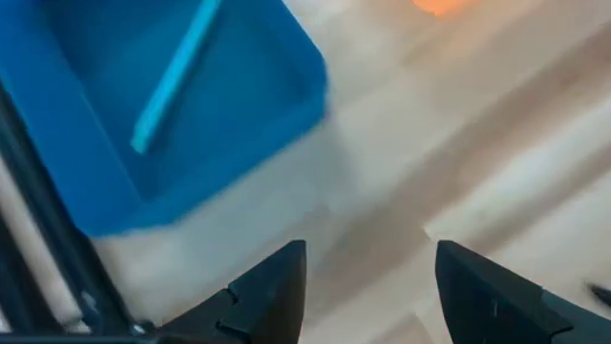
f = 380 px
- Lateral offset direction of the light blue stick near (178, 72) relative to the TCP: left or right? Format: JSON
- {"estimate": "left"}
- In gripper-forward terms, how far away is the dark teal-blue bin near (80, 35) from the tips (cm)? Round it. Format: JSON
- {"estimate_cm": 26}
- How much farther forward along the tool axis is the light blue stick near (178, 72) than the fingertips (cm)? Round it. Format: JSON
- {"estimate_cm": 23}
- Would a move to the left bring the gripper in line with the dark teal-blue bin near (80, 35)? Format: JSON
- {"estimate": true}
